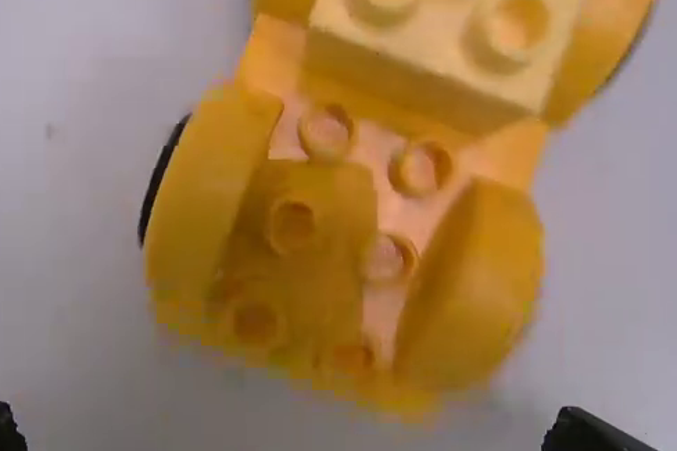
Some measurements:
### A caption banner slides in from one edge of the photo. From which edge, bottom or top, must it come to cover the yellow plastic brick car near (340,228) before the pale-yellow studded block near (444,11)?
A) top
B) bottom
B) bottom

### Is it true that the pale-yellow studded block near (444,11) is anywhere but the right half of the image?
A) yes
B) no
B) no

### Suppose a bug flipped the camera feed horizontally. Would the pale-yellow studded block near (444,11) then show up to the right or left of the yellow plastic brick car near (340,228)?
A) left
B) right
A) left

